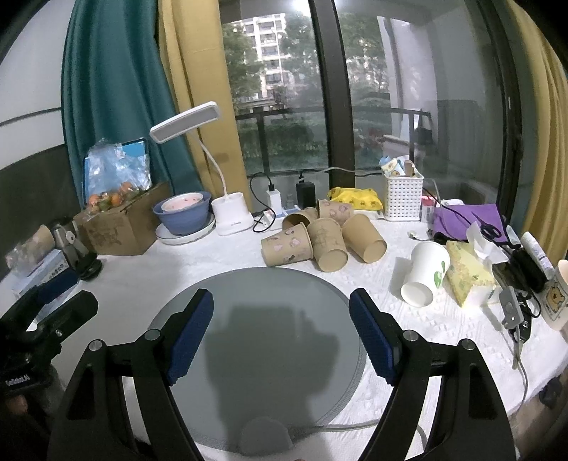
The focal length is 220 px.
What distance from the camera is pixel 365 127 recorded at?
60.4 cm

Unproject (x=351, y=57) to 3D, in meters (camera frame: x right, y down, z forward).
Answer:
(0.217, -0.539, 0.490)

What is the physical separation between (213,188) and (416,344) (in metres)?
0.61

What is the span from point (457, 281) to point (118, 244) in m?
0.75

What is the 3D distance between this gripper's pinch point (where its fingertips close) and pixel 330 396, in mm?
157

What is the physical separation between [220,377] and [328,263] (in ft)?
0.82

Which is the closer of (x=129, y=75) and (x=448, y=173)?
(x=129, y=75)

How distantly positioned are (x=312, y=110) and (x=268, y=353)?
2.146 feet

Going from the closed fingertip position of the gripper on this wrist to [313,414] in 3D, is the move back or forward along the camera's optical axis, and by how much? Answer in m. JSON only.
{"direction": "forward", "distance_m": 0.037}

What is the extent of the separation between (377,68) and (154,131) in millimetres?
663

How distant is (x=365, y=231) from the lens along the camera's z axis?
382 millimetres

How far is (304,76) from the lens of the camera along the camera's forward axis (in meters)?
0.55

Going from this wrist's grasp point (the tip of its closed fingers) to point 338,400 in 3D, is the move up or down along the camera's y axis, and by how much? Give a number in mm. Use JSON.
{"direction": "down", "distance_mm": 140}

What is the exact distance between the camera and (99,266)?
423 mm

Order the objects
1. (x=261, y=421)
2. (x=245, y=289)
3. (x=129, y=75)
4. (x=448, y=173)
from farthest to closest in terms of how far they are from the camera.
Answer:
1. (x=448, y=173)
2. (x=129, y=75)
3. (x=245, y=289)
4. (x=261, y=421)

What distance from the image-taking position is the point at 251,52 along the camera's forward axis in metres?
0.51

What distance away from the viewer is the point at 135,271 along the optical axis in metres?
0.43

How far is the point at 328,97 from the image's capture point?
1.735 ft

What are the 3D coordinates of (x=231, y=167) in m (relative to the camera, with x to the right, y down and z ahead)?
(-0.135, -0.176, 0.563)

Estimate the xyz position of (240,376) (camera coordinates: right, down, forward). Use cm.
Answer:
(-4.8, 17.0, 21.6)

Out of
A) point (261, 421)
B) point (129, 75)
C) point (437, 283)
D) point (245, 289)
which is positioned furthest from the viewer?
point (129, 75)

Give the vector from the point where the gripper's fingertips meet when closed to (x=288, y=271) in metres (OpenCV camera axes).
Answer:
(0.011, 0.033, 0.265)

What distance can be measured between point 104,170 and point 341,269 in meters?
0.70

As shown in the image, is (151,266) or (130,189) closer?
(151,266)

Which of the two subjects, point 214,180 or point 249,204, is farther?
point 249,204

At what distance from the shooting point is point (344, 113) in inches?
21.25

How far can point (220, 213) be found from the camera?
0.58m
